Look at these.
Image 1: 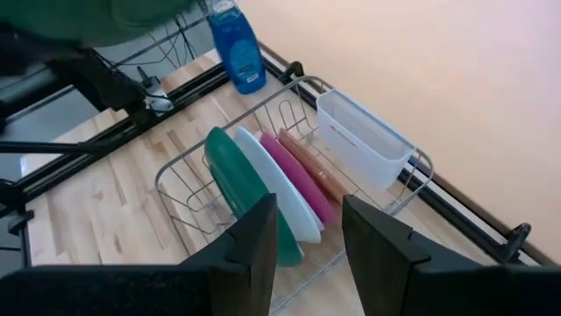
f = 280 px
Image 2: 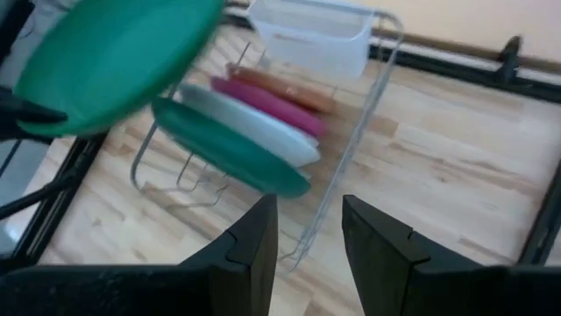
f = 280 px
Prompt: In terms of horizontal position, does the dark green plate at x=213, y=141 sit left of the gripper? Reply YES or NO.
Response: YES

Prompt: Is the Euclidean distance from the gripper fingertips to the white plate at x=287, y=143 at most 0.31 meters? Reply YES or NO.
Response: YES

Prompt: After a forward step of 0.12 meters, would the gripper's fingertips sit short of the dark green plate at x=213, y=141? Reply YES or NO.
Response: YES

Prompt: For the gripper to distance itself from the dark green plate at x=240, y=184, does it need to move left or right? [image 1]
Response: right

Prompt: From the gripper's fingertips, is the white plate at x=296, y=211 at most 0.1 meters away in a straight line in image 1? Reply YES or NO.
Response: NO

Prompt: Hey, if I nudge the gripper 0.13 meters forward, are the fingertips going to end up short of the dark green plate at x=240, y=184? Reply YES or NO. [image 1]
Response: YES

